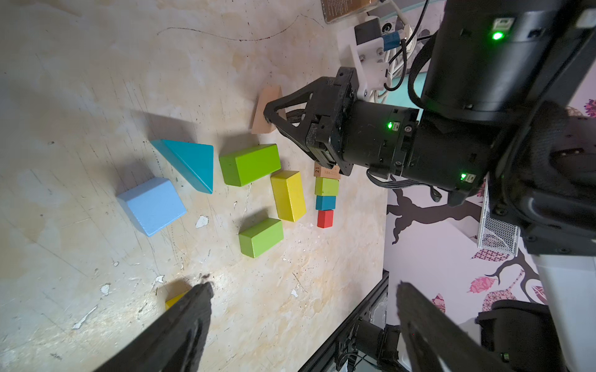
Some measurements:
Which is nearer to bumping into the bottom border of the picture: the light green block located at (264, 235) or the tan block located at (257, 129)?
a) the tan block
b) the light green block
b
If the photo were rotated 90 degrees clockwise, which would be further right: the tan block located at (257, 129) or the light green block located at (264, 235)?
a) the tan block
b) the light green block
a
